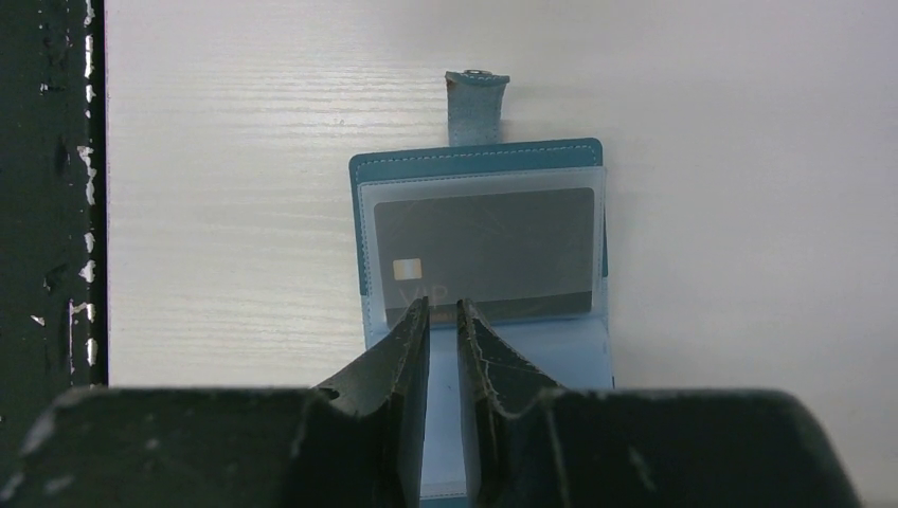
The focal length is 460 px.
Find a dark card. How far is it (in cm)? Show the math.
Position in the image: (494, 249)
Endpoints: (381, 265), (592, 250)
Apparent size = √((592 − 381)² + (265 − 250)²) = 212 px
Real size ≈ 8.4 cm
Depth = focal length × real size ÷ apparent size = 460 × 8.4 ÷ 212 = 18.2 cm
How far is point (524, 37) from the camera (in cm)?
19.3
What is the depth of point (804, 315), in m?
0.20
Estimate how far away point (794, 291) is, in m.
0.20
